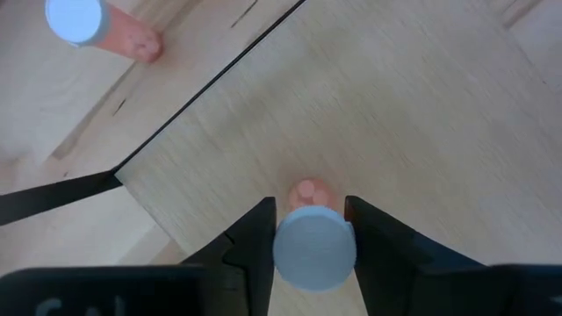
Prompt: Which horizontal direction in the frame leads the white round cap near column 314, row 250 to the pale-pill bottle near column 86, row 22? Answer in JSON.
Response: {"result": "left"}

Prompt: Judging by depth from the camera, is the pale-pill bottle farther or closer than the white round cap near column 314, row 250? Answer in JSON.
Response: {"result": "farther"}

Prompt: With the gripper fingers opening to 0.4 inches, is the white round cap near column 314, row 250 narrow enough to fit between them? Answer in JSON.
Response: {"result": false}

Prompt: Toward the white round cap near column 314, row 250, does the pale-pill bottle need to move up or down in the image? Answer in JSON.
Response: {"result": "down"}

